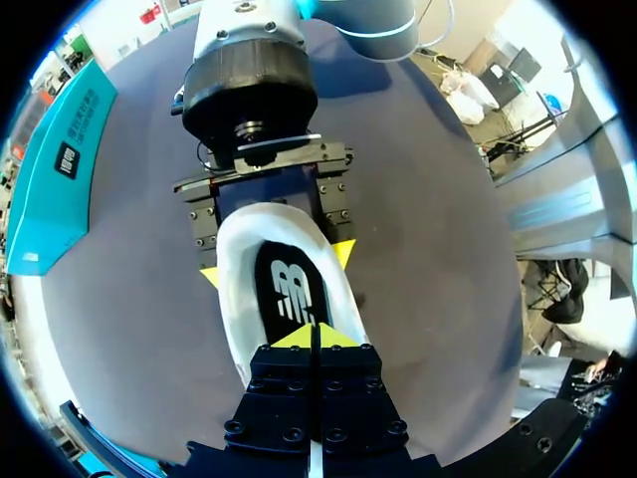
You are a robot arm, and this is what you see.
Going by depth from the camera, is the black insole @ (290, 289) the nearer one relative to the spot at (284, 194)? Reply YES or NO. YES.
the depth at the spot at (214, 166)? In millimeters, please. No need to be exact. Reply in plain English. Seen from the camera, the spot at (214, 166) lies at a depth of 134 millimetres.
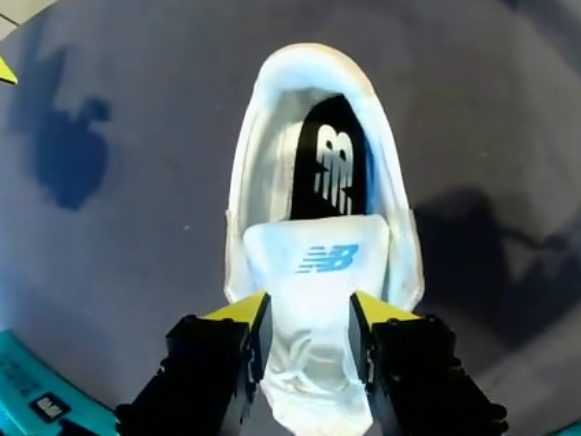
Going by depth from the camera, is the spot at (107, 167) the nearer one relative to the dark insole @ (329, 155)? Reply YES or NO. NO.
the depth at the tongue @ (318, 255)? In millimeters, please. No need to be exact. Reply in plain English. Seen from the camera, the tongue @ (318, 255) lies at a depth of 128 millimetres.
